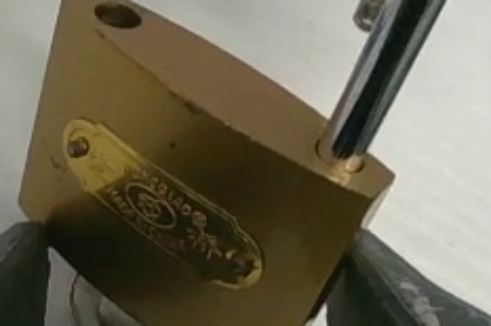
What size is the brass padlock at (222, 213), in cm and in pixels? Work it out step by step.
True span ≈ 5.3 cm
Opposite edges: (41, 100), (329, 279)
Span in pixels = √((329 - 41)² + (279 - 100)²) = 339 px
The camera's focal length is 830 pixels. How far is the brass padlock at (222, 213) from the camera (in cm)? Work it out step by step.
Depth = focal length × true span / span in pixels = 830 × 5.3 / 339 = 13.0 cm
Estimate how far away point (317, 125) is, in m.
0.12
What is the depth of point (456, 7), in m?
0.22
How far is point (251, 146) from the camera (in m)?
0.11
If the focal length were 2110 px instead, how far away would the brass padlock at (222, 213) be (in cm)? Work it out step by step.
Depth = focal length × true span / span in pixels = 2110 × 5.3 / 339 = 33.0 cm
